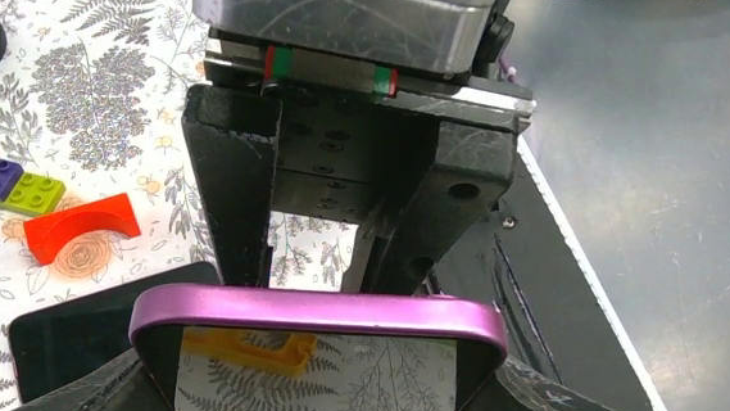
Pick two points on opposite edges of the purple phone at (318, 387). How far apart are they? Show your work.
True span ≈ 6.8 cm
Endpoints: (155, 380), (472, 395)
Apparent span = √((472 − 155)² + (395 − 380)²) = 317 px
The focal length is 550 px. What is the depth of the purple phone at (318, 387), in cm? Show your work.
Distance = focal length × true span ÷ apparent span = 550 × 6.8 ÷ 317 = 11.8 cm
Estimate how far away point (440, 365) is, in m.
0.110
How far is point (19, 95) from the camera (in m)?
0.476
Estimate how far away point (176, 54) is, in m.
0.513
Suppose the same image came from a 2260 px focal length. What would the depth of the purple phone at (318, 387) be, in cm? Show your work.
Distance = focal length × true span ÷ apparent span = 2260 × 6.8 ÷ 317 = 48.5 cm
